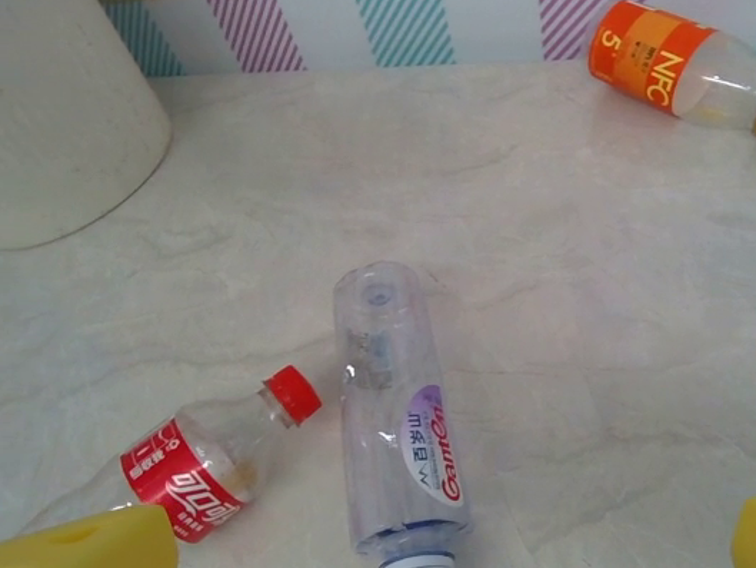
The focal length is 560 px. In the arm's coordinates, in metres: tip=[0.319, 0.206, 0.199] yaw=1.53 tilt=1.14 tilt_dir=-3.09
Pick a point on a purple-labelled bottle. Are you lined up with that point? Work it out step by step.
Purple-labelled bottle: at (400, 431)
Spot straight below the gripper: below the image
Error right in the image ≈ -0.049 m
Error up in the image ≈ 0.088 m
Image right, in the arm's axes = (cos(yaw), sin(yaw)) = (cos(1.53), sin(1.53)) = (0.041, 0.999)
Image up, in the arm's axes = (-sin(yaw), cos(yaw)) = (-0.999, 0.041)
Move = error right × image right + error up × image up = -0.049 × (0.041, 0.999) + 0.088 × (-0.999, 0.041) = (-0.090, -0.045) m
Target = tip + move = (0.319, 0.206) + (-0.090, -0.045) = (0.229, 0.161) m
Distance to move = √((-0.090)² + (-0.045)²) = 0.101 m
Lined up (within 0.02 m)? 0.101 ≥ 0.02, so no
